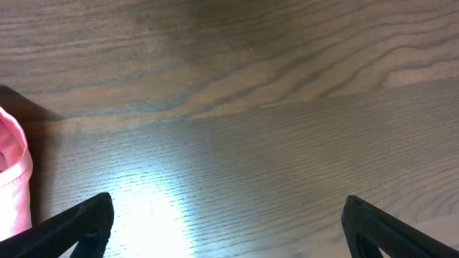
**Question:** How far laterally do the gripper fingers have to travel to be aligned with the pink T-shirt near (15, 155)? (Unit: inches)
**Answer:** Left: 7.4 in.

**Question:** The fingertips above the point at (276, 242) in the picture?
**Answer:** Yes.

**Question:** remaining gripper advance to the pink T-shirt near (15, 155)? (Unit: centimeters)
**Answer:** 10.1 cm.

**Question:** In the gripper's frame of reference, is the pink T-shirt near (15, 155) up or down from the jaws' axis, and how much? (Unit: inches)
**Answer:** Down: 1.4 in.

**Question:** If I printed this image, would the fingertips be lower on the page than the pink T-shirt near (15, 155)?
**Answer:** Yes.

